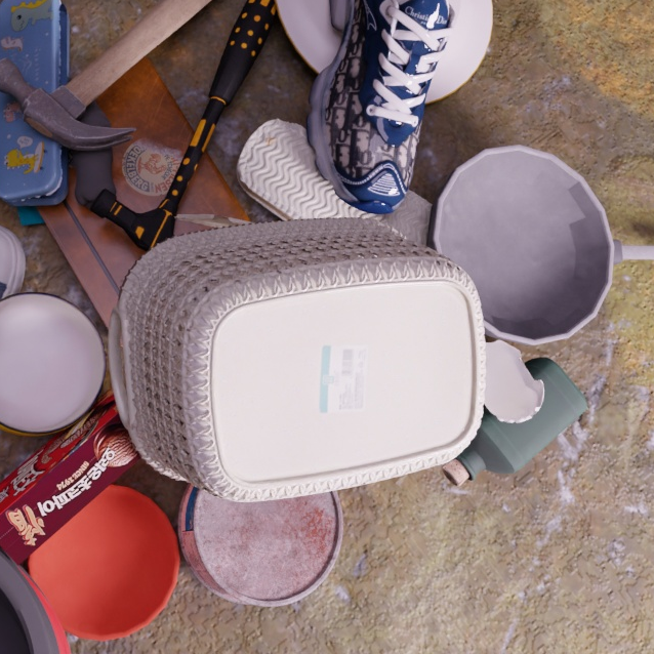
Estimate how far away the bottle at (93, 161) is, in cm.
83.8
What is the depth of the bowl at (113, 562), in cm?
77.8
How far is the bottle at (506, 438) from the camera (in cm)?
81.9
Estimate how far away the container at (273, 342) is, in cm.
63.8
